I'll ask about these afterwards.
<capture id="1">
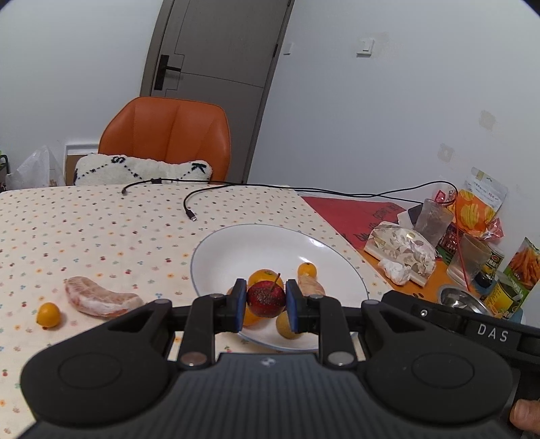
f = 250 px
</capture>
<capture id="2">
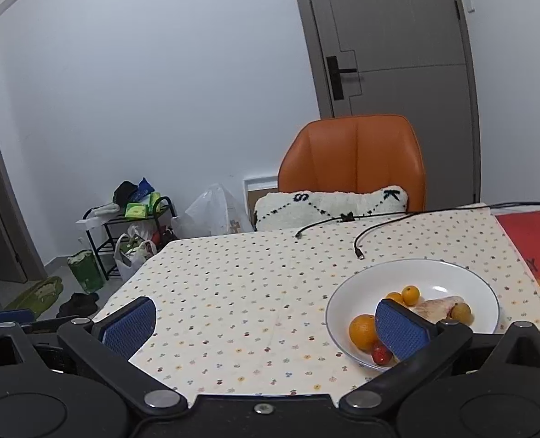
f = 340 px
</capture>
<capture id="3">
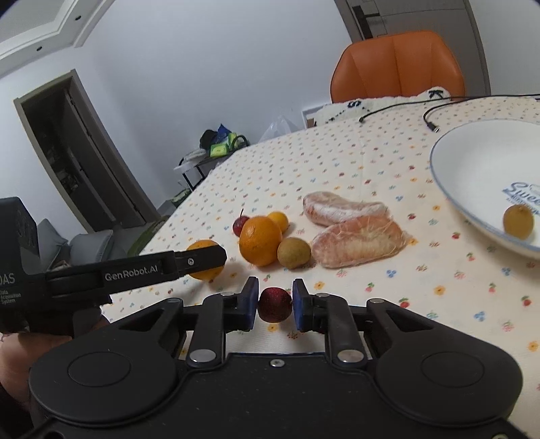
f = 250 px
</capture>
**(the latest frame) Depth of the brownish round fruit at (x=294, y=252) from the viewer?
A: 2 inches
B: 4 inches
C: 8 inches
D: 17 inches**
C

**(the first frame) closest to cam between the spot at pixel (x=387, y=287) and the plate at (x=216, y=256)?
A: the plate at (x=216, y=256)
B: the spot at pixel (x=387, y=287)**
A

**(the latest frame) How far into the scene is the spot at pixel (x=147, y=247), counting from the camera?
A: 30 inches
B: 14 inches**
B

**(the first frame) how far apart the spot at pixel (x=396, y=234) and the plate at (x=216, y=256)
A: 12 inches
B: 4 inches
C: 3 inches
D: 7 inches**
A

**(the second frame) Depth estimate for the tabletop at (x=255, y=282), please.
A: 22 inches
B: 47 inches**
A

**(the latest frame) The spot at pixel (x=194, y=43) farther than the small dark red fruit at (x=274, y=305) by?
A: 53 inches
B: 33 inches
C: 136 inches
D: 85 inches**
A

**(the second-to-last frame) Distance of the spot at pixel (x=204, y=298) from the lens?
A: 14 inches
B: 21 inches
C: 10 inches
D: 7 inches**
B

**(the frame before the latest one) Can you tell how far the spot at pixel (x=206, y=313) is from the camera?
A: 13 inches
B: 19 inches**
B

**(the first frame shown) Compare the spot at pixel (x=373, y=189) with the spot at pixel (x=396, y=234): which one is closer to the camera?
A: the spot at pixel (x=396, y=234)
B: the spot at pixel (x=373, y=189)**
A

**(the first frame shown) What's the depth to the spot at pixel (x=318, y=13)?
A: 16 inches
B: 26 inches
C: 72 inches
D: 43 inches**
D

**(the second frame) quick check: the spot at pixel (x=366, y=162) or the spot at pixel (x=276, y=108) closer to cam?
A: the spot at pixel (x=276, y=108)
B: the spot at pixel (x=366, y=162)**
B

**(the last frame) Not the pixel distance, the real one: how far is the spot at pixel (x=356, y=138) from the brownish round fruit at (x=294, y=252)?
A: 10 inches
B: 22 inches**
A

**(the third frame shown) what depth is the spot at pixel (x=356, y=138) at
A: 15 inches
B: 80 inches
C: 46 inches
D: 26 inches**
A

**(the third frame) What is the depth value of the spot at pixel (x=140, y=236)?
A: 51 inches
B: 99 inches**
B

